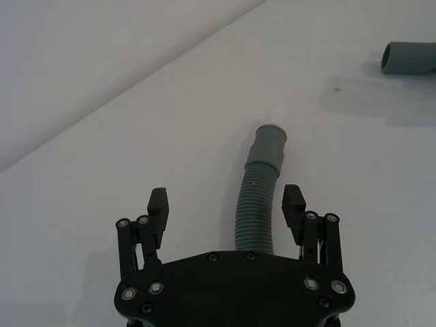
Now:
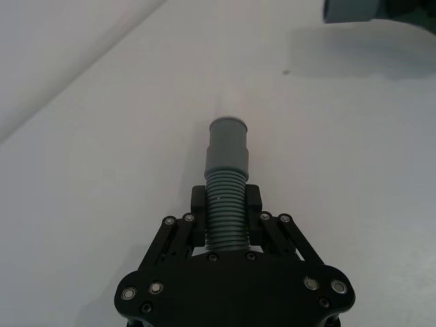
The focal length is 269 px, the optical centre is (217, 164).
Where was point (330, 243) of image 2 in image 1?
[354, 236]
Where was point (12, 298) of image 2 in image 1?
[96, 223]
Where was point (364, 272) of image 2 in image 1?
[382, 266]
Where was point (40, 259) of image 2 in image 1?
[118, 200]
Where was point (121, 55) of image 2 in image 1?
[198, 59]
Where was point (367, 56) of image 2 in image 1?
[422, 85]
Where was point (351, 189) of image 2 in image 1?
[382, 196]
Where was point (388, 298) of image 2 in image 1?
[401, 292]
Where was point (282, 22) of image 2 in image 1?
[342, 47]
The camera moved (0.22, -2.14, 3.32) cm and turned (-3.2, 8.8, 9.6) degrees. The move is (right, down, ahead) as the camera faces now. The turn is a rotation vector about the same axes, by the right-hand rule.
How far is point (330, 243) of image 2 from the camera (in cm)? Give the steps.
In image 1: (354, 236)
Lens distortion: small
Corrected for the turn = (354, 236) rotated by (3.2, -8.8, -9.6) degrees = (312, 197)
Shift in y = 197 − 243 = -46 px
Pixels from centre = 197 − 164 = 33 px
Depth = (focal length × move down − pixels from centre × move ahead) ÷ shift = (269 × (-2.14) − 33 × 3.32) ÷ (-46) = (-575.66 − 109.56) ÷ (-46) = -685.22 ÷ (-46) = 14.9 cm
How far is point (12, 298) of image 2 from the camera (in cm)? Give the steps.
In image 1: (96, 223)
Lens distortion: small
Corrected for the turn = (96, 223) rotated by (3.2, -8.8, -9.6) degrees = (56, 236)
Shift in y = 236 − 298 = -62 px
Pixels from centre = 236 − 164 = 72 px
Depth = (focal length × move down − pixels from centre × move ahead) ÷ shift = (269 × (-2.14) − 72 × 3.32) ÷ (-62) = (-575.66 − 239.04) ÷ (-62) = -814.7 ÷ (-62) = 13.1 cm
